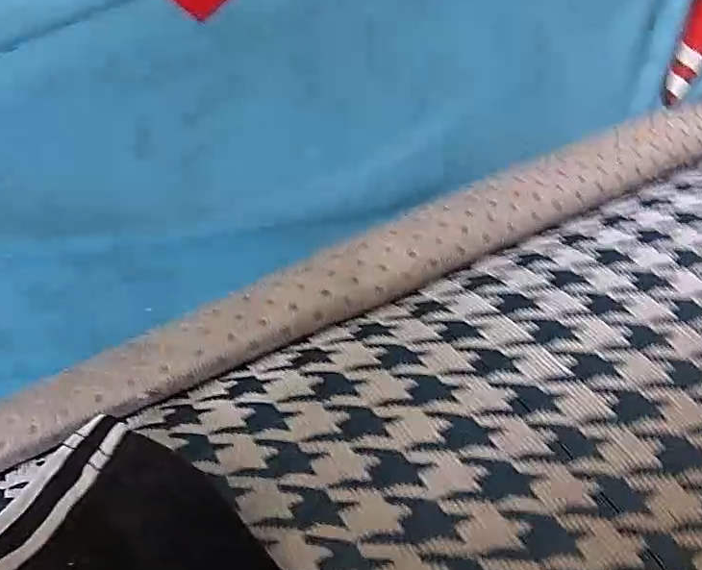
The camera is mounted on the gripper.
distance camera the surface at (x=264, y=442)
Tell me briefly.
The surface at (x=264, y=442) sits 22cm from the camera.
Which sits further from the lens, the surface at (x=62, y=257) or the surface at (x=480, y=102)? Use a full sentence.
Between the surface at (x=480, y=102) and the surface at (x=62, y=257), the greater distance from the camera belongs to the surface at (x=480, y=102).
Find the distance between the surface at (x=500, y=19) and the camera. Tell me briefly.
The surface at (x=500, y=19) is at a depth of 32cm.
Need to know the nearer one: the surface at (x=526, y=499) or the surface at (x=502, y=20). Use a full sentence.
Of the surface at (x=526, y=499) and the surface at (x=502, y=20), nearest the camera position is the surface at (x=526, y=499).
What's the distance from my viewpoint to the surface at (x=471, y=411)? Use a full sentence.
The range from the camera to the surface at (x=471, y=411) is 22cm.
